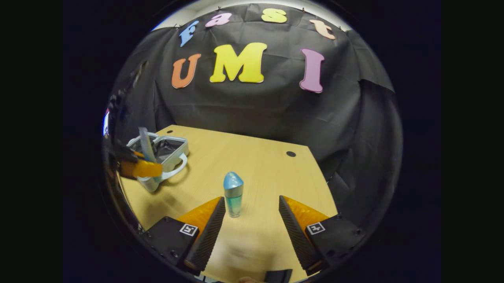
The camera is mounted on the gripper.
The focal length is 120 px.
> Width across the blue cap at [233, 182], please. I need it in meters.
0.037 m
